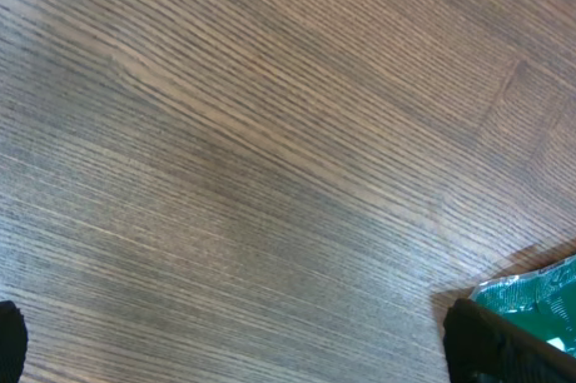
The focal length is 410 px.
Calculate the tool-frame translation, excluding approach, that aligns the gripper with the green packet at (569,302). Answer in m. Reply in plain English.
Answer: You'd move 0.180 m right and 0.084 m down.
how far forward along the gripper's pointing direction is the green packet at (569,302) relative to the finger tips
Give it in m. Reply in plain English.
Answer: Estimated 0.097 m.
